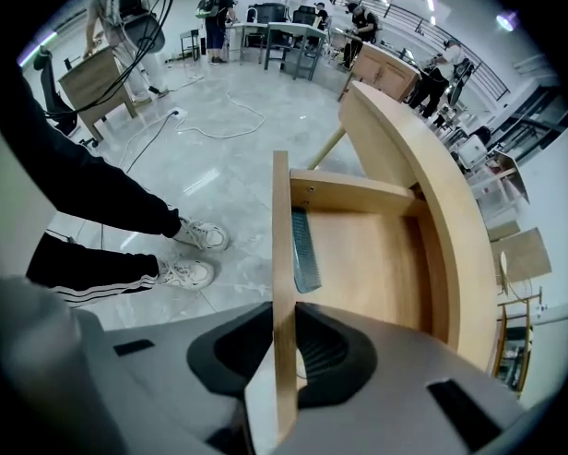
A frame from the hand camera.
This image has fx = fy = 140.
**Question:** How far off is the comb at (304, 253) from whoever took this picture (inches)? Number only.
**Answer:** 5.8

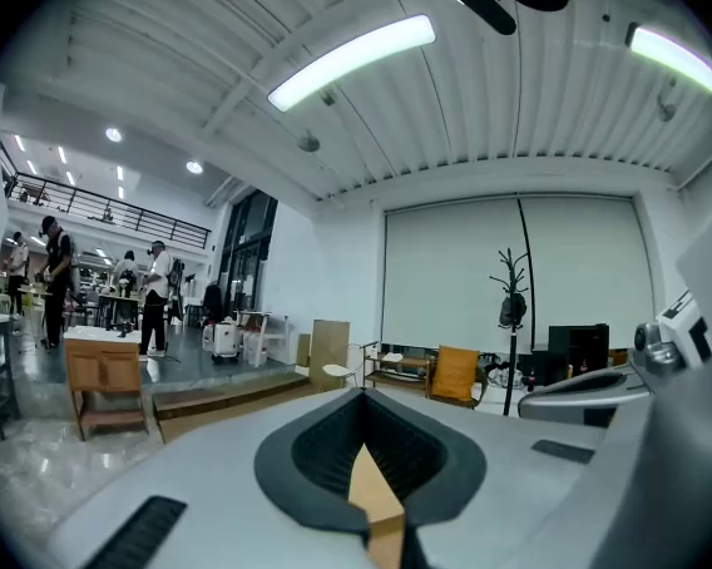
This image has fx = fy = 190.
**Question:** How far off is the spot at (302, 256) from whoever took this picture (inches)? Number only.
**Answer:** 122.8

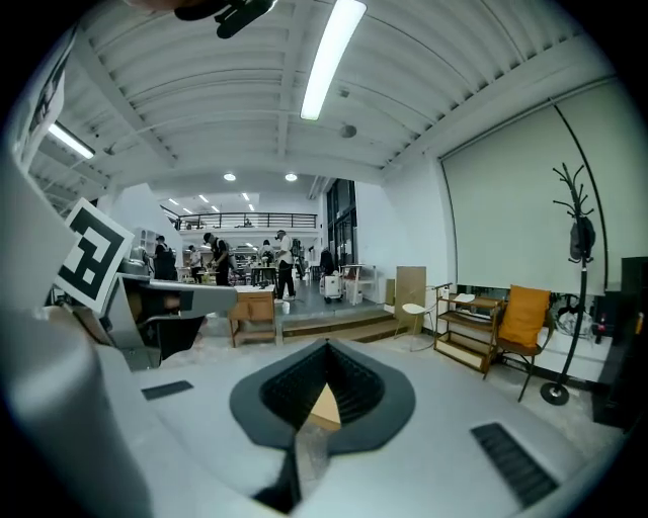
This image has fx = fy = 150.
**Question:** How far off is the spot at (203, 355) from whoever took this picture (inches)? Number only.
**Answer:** 55.3

